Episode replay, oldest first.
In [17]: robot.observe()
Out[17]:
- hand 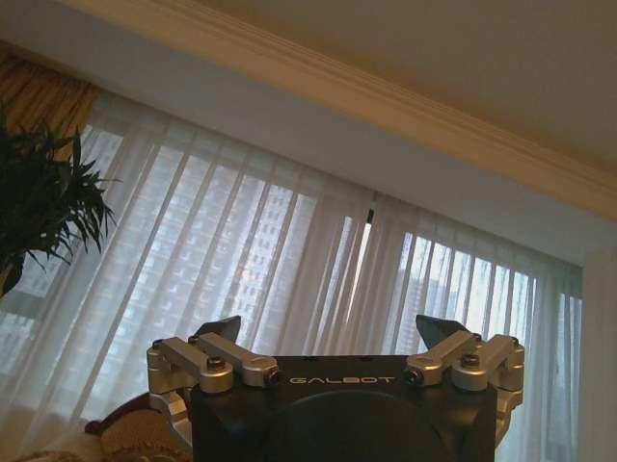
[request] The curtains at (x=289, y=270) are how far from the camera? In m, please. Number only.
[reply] 2.44
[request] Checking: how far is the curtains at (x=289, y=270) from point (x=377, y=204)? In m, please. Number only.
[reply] 0.81
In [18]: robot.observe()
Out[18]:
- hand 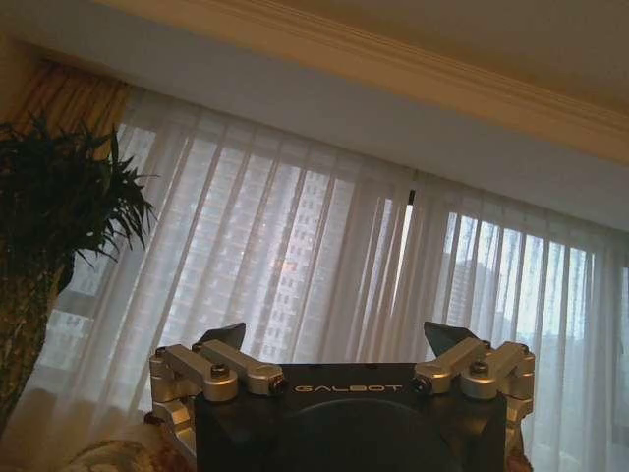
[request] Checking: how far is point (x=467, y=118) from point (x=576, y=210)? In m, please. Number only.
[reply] 1.19
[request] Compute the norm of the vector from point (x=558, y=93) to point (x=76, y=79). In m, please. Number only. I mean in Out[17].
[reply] 2.56
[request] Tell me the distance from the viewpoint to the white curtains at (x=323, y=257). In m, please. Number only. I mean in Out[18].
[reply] 2.43
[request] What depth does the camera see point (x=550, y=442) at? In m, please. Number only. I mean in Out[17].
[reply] 2.56
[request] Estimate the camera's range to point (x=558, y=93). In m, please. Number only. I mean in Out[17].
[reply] 1.60
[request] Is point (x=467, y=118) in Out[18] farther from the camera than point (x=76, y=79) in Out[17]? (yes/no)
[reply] no
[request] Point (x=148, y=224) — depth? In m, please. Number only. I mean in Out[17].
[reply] 2.30
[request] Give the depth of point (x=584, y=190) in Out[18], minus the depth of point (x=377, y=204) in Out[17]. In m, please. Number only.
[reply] -0.62
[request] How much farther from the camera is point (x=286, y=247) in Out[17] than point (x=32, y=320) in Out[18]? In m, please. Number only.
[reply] 0.98
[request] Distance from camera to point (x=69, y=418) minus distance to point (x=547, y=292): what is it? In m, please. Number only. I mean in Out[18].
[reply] -0.56
